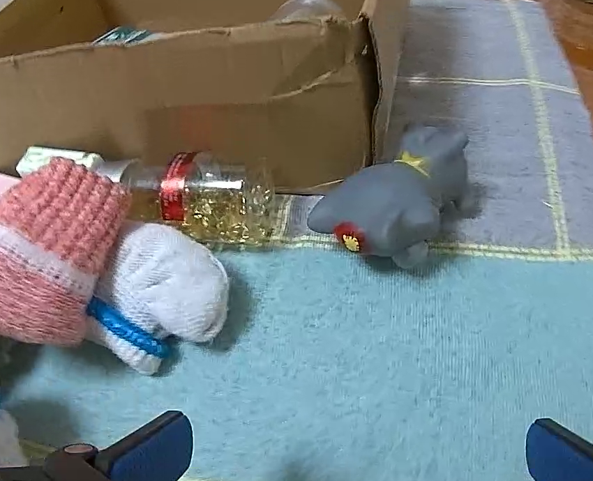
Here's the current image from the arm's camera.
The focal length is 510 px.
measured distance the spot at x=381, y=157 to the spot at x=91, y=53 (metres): 0.156
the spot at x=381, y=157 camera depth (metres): 0.263
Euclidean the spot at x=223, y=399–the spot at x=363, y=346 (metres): 0.064
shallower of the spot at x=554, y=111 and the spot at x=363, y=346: spot at x=363, y=346
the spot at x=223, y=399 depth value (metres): 0.210
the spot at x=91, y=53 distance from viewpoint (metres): 0.225
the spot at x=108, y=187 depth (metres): 0.221
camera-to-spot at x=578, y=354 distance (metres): 0.193
